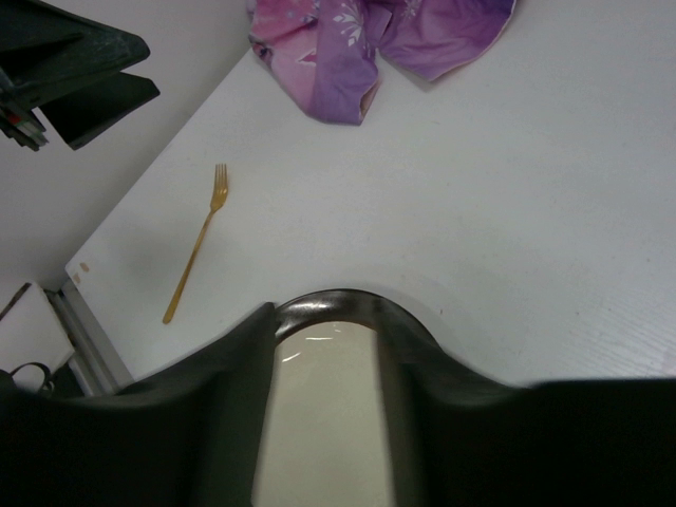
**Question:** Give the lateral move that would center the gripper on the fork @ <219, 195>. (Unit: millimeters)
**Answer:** To be in line with the fork @ <219, 195>, the fingertips should slide 150 mm left.

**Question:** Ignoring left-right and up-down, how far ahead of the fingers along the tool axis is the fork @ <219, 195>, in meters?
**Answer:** In the gripper's forward direction, the gap from the tips to the fork @ <219, 195> measures 0.329 m.

